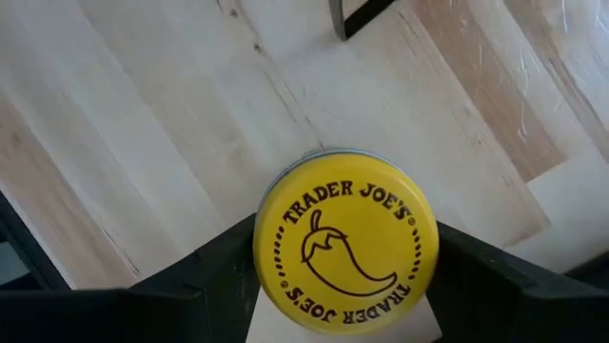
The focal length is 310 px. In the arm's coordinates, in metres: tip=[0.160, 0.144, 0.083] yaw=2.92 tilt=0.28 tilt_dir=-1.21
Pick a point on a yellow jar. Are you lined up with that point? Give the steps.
Yellow jar: pixel (345, 232)
Where the gripper would land: (339, 225)
Gap right in the picture ≈ 0.004 m
Gap up in the picture ≈ 0.007 m (measured parallel to the ground, though from here the point appears below the landing spot)
Picture right, in the arm's axes = (cos(yaw), sin(yaw)) = (cos(2.92), sin(2.92)) = (-0.976, 0.220)
Picture up, in the arm's axes = (-sin(yaw), cos(yaw)) = (-0.220, -0.976)
Move = gap right · picture right + gap up · picture up = 0.004 · (-0.976, 0.220) + 0.007 · (-0.220, -0.976) = (-0.005, -0.006) m
Target = tip + move = (0.160, 0.144) + (-0.005, -0.006) = (0.155, 0.138) m
Length of the move = √((-0.005)² + (-0.006)²) = 0.008 m
Lined up (within 0.02 m)? 0.008 < 0.02, so yes
